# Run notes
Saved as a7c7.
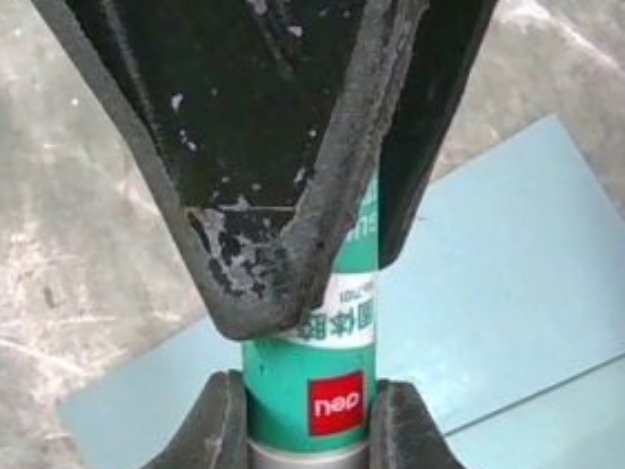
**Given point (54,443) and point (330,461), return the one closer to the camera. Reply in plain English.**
Point (330,461) is in front.

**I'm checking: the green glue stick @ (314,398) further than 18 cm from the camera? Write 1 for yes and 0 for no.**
0

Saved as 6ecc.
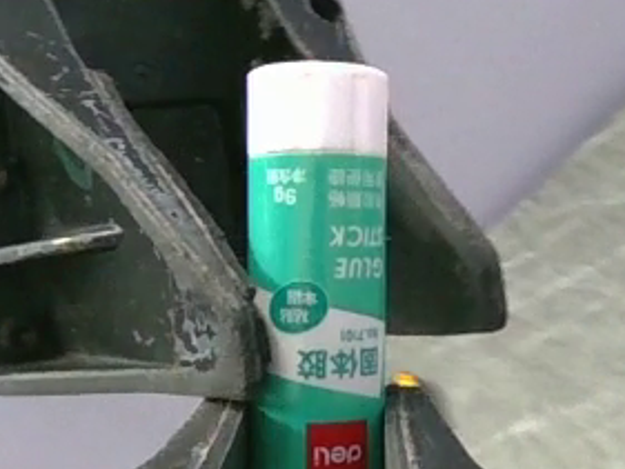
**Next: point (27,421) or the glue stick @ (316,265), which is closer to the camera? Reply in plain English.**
The glue stick @ (316,265), I think.

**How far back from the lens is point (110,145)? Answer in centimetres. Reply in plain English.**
I'd say 14.9 cm.

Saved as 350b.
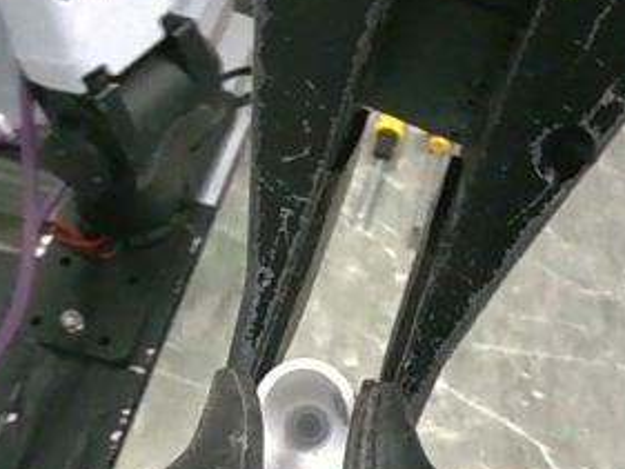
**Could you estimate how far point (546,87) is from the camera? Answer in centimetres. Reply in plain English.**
The depth is 12.9 cm.

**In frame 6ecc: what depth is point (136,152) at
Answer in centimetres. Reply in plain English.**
I'd say 14.9 cm.

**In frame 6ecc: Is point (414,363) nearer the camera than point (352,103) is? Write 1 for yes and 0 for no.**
0

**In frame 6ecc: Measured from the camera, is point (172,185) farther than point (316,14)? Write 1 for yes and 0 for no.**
0

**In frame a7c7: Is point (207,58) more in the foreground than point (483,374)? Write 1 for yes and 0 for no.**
1

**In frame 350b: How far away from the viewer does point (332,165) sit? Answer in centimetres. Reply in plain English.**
Depth: 14.8 cm.

